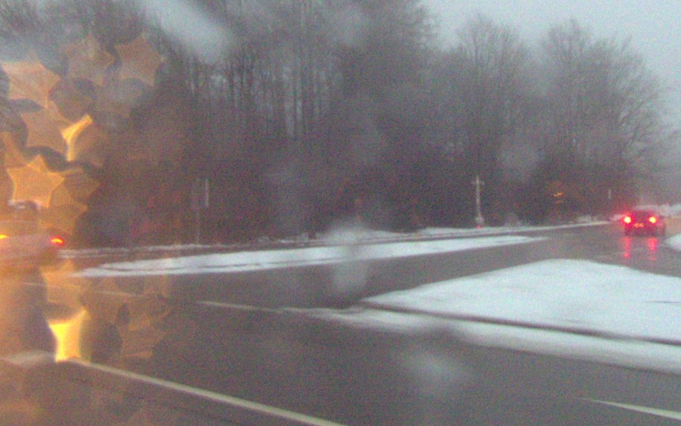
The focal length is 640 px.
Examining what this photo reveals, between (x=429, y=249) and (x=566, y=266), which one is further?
(x=429, y=249)

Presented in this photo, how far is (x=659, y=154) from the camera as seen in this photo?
1397 inches

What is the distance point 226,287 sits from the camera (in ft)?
42.5

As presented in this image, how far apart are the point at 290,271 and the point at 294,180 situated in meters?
26.3

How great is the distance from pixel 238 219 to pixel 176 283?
24.5 m

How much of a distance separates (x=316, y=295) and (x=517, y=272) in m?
4.32

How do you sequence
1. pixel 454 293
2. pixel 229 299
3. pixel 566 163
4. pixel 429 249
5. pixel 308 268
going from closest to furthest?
pixel 454 293
pixel 229 299
pixel 308 268
pixel 429 249
pixel 566 163

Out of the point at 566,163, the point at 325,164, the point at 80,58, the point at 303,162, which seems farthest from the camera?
the point at 566,163

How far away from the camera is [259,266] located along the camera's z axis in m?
17.7

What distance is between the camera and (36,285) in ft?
46.5

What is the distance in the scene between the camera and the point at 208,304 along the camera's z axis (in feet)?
35.7

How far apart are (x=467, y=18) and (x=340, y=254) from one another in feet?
60.6

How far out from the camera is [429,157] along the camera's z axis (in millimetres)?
47933

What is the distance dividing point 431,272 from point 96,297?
306 inches

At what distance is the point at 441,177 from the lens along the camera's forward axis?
1908 inches

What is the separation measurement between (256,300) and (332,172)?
104 feet

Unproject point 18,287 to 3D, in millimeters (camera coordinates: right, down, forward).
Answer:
(-6896, 1560, 13696)

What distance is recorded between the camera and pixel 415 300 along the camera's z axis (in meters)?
9.72

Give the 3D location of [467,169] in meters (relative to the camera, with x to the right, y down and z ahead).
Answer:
(10.83, -3.59, 54.64)

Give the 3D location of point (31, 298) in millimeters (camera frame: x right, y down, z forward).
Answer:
(-5647, 1527, 11693)

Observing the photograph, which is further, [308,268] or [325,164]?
[325,164]

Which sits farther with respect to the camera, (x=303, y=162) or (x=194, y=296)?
(x=303, y=162)

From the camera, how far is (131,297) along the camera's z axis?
1191cm
